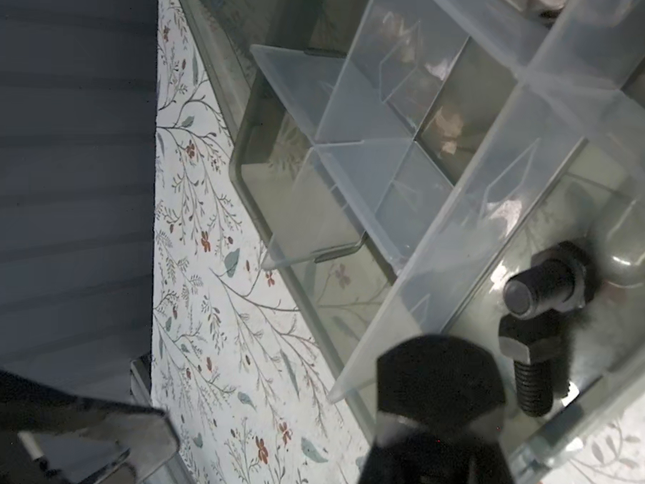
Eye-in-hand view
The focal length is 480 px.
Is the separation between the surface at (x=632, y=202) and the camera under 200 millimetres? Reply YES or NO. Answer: YES.
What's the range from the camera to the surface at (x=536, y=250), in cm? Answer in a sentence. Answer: In this image, the depth of the surface at (x=536, y=250) is roughly 17.5 centimetres.
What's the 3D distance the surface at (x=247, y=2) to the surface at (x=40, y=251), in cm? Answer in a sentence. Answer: distance from the surface at (x=247, y=2) to the surface at (x=40, y=251) is roughly 38.9 centimetres
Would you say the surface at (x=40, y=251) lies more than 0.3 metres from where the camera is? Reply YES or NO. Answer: YES.
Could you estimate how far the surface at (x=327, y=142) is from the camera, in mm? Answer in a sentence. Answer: Relative to the camera, the surface at (x=327, y=142) sits at a depth of 188 millimetres.
